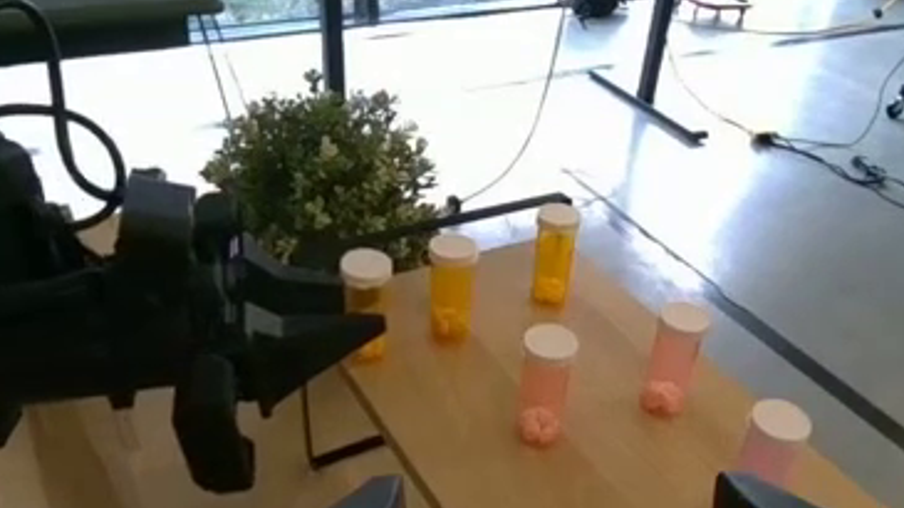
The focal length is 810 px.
1. Reading the photo right to left like a line of Arabic text, do you come to the light pink bottle at 781,424 after or before the photo's centre?
before
2. Starting a slow downward pan at the top of the picture, which would a viewer see before the other: the white cap at 367,266 or the light pink bottle at 781,424?
the white cap
3. Fill the blank with right or left so the sentence is incorrect for the camera view: 'The gripper is not to the ___ of the white cap at 367,266.'
right
4. If the light pink bottle at 781,424 is nudged a bit to the right in the camera view, does the horizontal gap between it and the white cap at 367,266 shrink?
no
